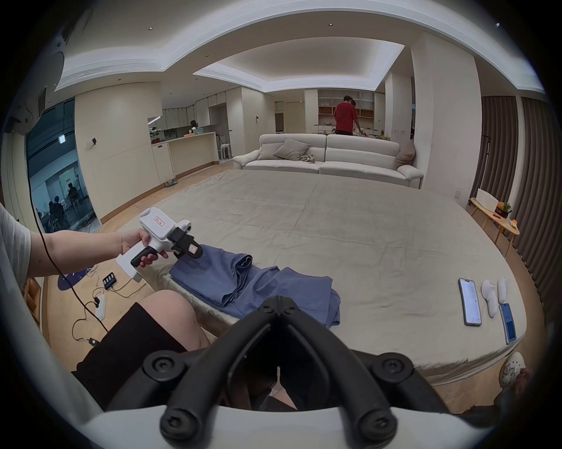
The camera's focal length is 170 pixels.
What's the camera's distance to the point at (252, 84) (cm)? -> Approx. 394.8 centimetres
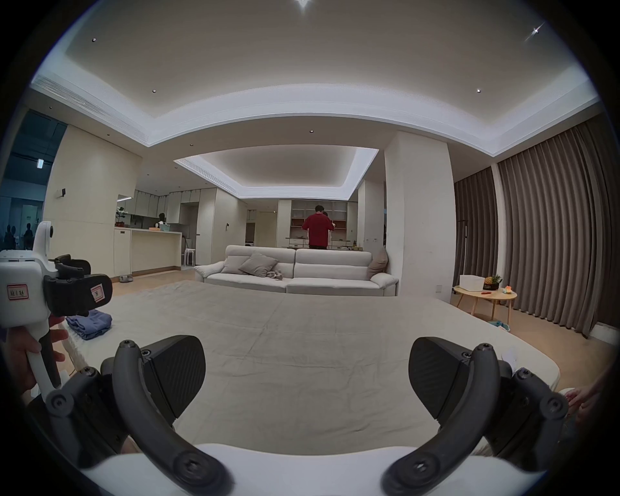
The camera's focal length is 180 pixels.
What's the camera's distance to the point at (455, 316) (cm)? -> Approx. 72.5 centimetres
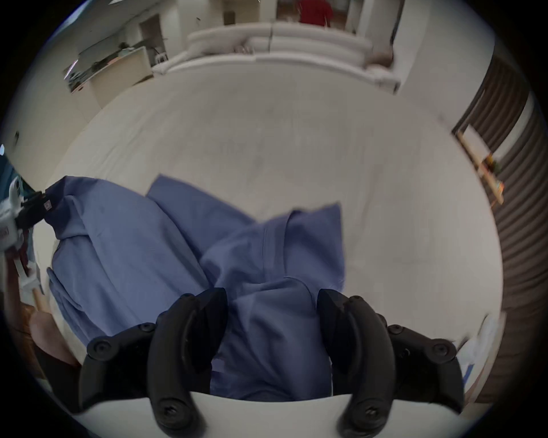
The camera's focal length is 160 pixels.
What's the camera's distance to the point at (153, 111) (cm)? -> Approx. 25.3 centimetres
